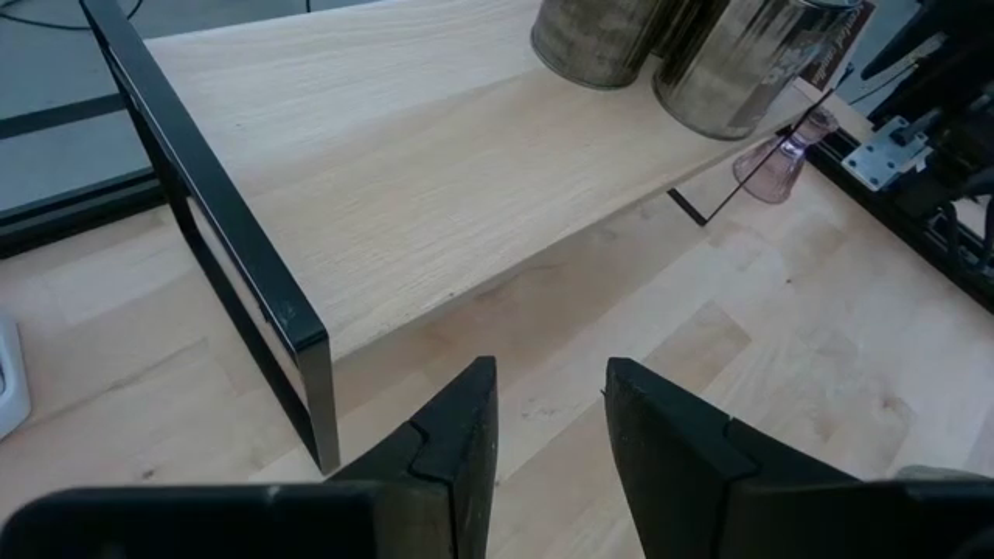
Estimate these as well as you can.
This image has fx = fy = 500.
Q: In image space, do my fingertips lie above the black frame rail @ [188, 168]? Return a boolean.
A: False.
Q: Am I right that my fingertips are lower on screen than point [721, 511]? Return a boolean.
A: False.
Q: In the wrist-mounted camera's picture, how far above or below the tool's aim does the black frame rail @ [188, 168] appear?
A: Roughly 3.4 cm up.
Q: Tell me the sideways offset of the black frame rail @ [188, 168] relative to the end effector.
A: Roughly 12.0 cm to the left for the black frame rail @ [188, 168].
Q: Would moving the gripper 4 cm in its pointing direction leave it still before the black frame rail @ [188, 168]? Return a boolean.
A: True
